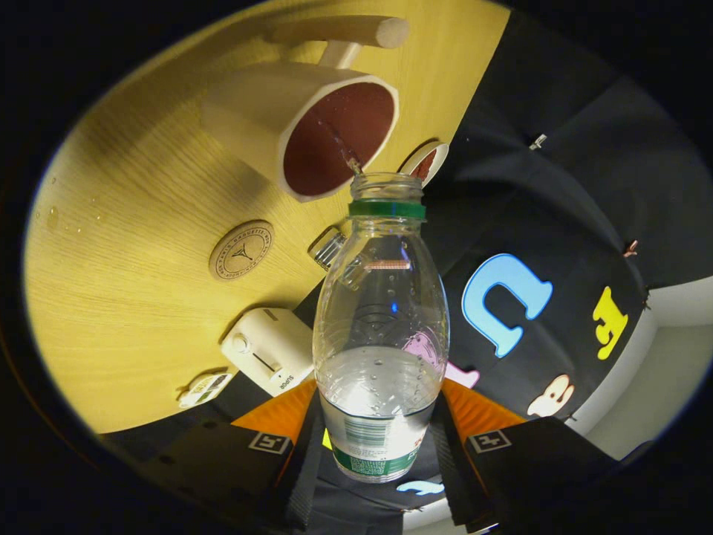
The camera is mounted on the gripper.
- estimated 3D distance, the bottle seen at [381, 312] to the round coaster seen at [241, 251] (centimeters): 24.9
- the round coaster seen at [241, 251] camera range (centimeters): 28.0
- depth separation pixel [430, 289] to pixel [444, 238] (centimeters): 62.0
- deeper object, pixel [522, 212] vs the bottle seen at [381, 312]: pixel [522, 212]
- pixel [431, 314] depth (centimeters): 8.9
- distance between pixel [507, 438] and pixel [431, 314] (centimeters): 6.6
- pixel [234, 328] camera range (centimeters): 35.5
